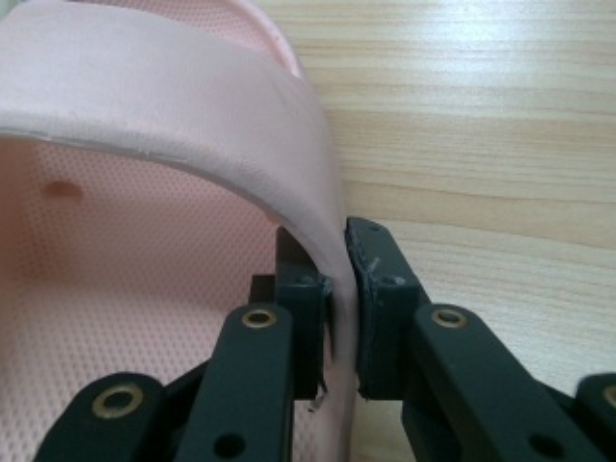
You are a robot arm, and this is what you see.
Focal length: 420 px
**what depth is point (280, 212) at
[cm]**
7.6 cm.

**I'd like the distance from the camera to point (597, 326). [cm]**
12.3 cm.

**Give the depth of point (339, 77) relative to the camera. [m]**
0.177 m.

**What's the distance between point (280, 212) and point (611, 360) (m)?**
0.107 m.

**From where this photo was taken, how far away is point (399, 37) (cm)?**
18.1 cm.

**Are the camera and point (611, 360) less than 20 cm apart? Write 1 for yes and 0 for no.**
1

